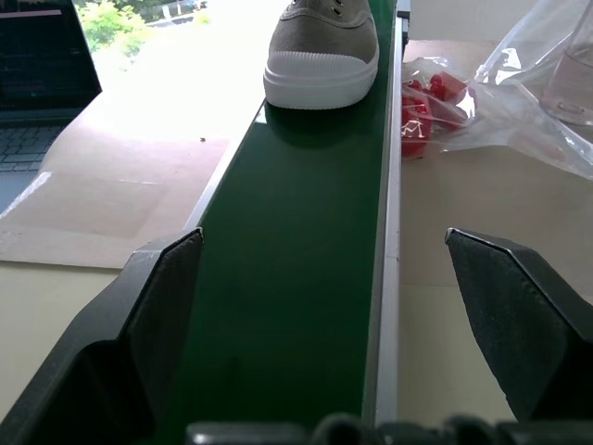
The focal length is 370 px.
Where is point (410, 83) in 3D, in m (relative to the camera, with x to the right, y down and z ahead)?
(0.091, -0.112, 0.289)

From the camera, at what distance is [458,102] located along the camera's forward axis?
283mm

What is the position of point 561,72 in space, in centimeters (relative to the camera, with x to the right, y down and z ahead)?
(22.4, -12.7, 30.2)

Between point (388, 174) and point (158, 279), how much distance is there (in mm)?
129

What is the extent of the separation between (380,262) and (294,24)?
160 mm

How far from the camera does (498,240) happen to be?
0.084 meters

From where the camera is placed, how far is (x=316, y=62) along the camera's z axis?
20.7 cm

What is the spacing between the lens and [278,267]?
132mm

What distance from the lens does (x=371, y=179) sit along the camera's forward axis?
0.169 metres

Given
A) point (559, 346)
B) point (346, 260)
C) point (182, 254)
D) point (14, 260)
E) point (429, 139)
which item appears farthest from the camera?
point (429, 139)

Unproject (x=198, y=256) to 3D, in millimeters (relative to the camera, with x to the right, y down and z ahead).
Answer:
(-26, 9, 96)

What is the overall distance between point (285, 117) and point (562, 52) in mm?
261

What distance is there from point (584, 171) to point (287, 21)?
0.240m

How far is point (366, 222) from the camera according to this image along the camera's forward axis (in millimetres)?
150

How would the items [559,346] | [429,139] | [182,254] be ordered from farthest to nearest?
[429,139] > [182,254] > [559,346]

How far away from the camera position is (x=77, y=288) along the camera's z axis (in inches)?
8.22

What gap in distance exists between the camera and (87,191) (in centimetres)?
26.2

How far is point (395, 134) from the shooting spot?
194 mm

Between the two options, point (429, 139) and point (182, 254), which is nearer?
point (182, 254)

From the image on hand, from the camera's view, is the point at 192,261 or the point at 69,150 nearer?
the point at 192,261

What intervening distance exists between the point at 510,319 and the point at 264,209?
104mm

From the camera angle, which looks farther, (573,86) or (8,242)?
(573,86)

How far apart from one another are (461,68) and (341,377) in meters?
0.375
